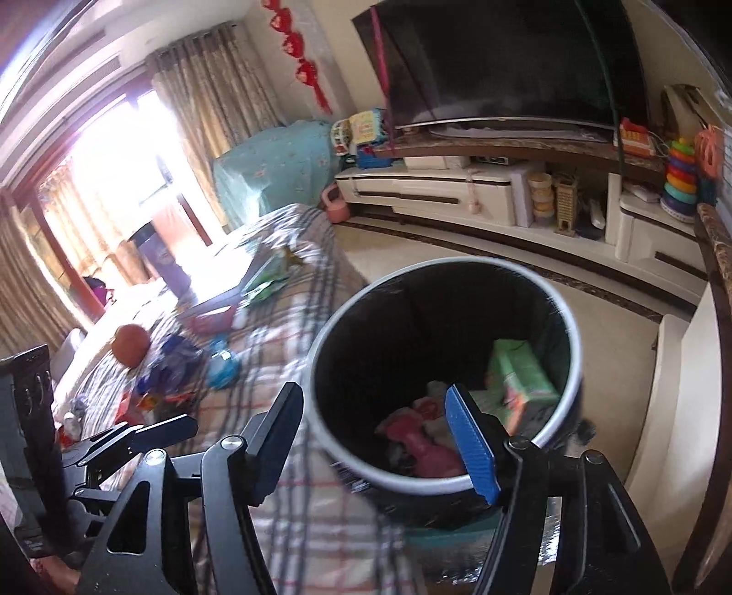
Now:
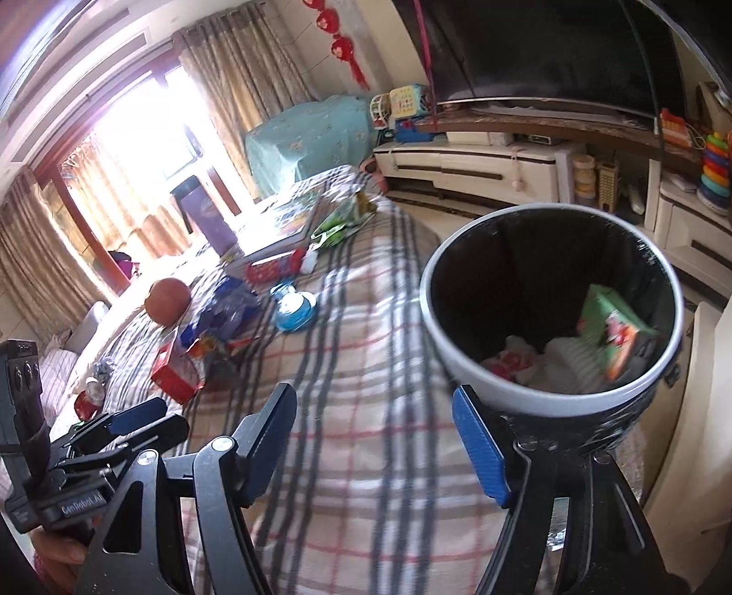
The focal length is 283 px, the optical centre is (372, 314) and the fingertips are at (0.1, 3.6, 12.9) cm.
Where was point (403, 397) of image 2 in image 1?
[289, 457]
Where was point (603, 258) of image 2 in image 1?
[516, 310]
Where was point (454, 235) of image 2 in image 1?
[352, 300]
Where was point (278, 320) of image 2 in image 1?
[210, 377]
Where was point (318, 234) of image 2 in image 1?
[247, 292]
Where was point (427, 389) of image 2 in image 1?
[305, 452]
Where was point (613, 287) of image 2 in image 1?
[526, 339]
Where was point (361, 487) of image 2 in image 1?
[259, 524]
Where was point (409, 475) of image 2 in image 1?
[290, 519]
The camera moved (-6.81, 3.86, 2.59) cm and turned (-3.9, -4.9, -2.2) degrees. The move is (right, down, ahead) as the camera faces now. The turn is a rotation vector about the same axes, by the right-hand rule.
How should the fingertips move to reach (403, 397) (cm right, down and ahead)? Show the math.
In image 1: (289, 457)
Lens distortion: too large to triangulate
Estimated depth ≈ 16.7 cm
Right of the camera ≈ 1.9 cm
Down from the camera ≈ 5.1 cm
From the fingertips = (right, down, depth) - fingertips = (1.9, 5.1, 16.7) - (0.1, 3.6, 12.9) = (1.8, 1.5, 3.8) cm
Between the fingers? no
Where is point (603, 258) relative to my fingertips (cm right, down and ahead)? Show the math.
In image 1: (516, 310)
Lens distortion: too large to triangulate
Estimated depth ≈ 19.4 cm
Right of the camera ≈ 21.6 cm
Down from the camera ≈ -5.2 cm
From the fingertips = (right, down, depth) - fingertips = (21.6, -5.2, 19.4) - (0.1, 3.6, 12.9) = (21.5, -8.8, 6.5) cm
Between the fingers? no
